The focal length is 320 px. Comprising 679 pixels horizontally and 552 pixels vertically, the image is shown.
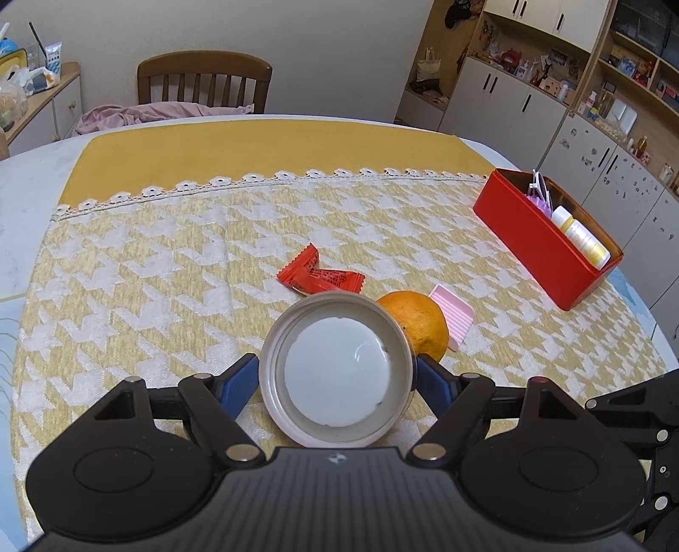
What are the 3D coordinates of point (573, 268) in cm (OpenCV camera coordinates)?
(24.8, -1.6, 26.7)

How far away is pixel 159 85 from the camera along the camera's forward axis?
2.516ft

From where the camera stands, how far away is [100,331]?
0.163 m

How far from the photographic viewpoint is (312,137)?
40.9cm

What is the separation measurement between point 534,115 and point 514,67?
2.216 feet

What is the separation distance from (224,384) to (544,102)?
243.5 cm

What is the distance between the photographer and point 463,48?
209.7cm

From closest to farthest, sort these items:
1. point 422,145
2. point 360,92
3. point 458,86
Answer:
point 422,145, point 360,92, point 458,86

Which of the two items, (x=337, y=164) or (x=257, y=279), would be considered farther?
(x=337, y=164)

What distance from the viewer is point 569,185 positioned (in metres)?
1.609

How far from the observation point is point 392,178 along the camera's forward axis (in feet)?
1.234

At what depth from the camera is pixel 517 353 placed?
23.3 cm

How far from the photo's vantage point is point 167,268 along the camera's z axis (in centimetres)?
21.0

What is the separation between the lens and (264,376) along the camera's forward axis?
138 millimetres

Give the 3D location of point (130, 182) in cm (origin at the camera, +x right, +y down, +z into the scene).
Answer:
(-21.4, -10.4, 26.6)

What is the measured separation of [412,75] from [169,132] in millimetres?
3078

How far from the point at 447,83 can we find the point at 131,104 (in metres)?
2.819

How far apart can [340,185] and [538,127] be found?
2.174 meters

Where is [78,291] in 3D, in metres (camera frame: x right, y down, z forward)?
(-0.188, 0.006, 0.174)

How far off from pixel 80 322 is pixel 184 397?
5.93 inches

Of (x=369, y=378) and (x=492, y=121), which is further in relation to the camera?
(x=492, y=121)

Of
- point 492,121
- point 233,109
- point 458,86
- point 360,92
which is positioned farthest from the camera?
point 458,86

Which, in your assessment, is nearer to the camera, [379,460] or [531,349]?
[379,460]
